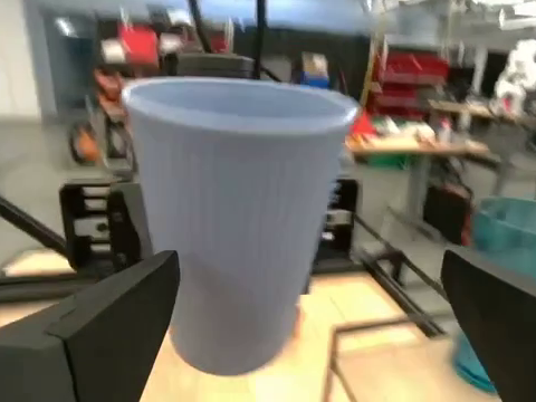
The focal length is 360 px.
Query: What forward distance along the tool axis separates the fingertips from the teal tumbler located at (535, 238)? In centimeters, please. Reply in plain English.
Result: The teal tumbler located at (535, 238): 13.4 cm.
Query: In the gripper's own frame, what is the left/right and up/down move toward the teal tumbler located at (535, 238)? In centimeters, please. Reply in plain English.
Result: Go 17.4 cm to the right and 5.8 cm down.
